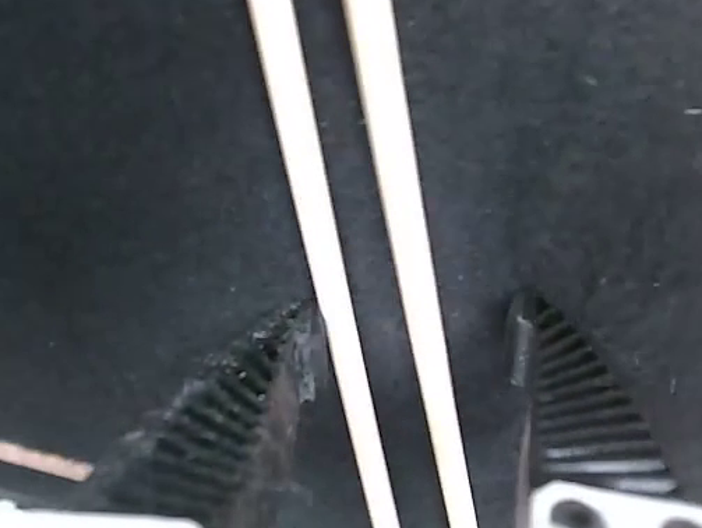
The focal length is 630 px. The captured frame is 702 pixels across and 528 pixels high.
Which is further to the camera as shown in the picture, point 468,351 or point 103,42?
point 468,351

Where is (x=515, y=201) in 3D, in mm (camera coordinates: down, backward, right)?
(-10, -105, 28)

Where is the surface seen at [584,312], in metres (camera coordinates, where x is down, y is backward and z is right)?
(0.009, -0.116, 0.043)

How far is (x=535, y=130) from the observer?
0.322 ft

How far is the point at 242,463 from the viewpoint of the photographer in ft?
0.303

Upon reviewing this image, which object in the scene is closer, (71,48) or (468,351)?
(71,48)

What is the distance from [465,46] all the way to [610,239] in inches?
1.66

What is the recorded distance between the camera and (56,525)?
3.16 inches

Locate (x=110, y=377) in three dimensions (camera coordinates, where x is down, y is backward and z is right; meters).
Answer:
(0.023, -0.130, -0.048)

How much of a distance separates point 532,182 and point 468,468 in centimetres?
6.7

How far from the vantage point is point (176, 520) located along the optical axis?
3.22 inches

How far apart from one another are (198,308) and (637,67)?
3.34 inches

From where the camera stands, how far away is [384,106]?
98 mm

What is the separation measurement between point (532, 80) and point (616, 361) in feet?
0.192

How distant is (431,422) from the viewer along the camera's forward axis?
0.132 meters

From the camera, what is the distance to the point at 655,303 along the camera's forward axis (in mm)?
114

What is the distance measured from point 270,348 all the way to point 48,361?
4.9 centimetres

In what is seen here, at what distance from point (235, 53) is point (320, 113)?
16 millimetres

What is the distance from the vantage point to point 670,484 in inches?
3.31

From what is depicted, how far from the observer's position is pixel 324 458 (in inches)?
5.48
